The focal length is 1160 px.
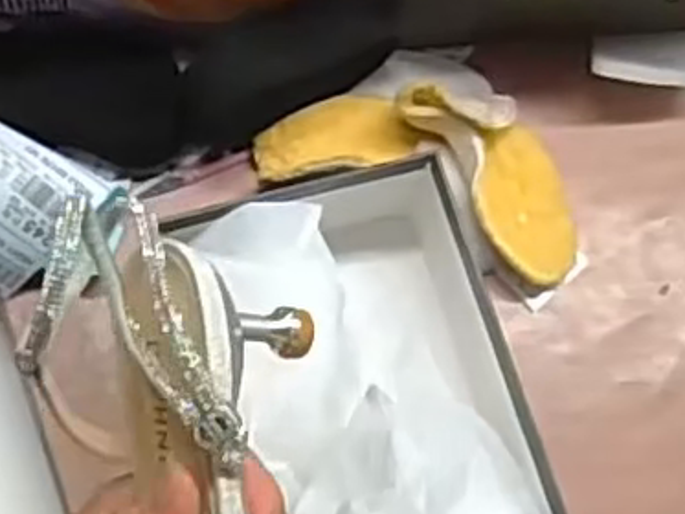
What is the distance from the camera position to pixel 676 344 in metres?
0.671

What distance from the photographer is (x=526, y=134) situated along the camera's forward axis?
0.670 metres

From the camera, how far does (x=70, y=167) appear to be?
2.014ft

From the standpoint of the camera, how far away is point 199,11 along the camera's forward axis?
63.1 centimetres

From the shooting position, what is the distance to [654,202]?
697 millimetres

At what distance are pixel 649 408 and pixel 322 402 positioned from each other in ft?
0.668

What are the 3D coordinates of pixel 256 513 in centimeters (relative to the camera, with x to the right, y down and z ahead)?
(-2.6, 7.6, 35.3)

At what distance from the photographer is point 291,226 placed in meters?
0.577

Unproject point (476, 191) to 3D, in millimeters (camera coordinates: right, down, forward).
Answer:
(73, -36, 645)

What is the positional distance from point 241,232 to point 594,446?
0.234 meters

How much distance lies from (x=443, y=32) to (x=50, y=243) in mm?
261

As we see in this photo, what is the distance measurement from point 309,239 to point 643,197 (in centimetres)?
22.7

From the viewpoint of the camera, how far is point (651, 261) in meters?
0.684

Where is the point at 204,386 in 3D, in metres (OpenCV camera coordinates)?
(-0.038, 0.035, 0.321)

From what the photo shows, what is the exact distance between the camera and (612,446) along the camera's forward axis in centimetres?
65.4

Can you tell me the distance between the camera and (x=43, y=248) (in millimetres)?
608
